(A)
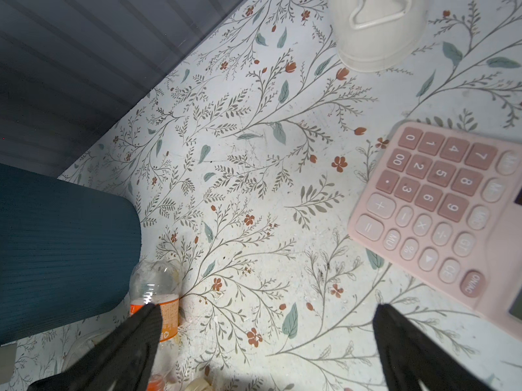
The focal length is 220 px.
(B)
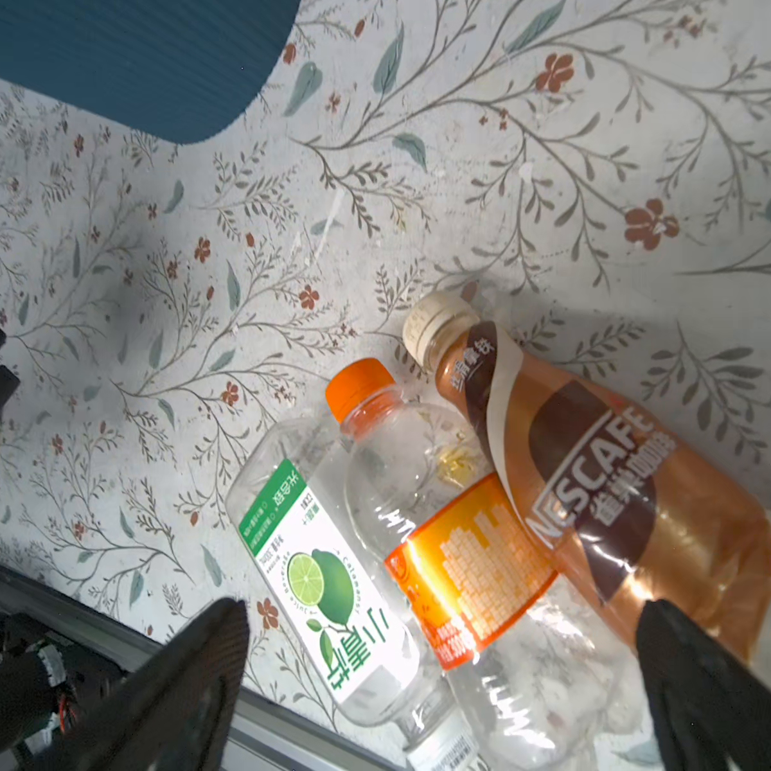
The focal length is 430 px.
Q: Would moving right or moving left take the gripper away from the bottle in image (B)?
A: left
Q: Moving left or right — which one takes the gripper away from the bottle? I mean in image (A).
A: right
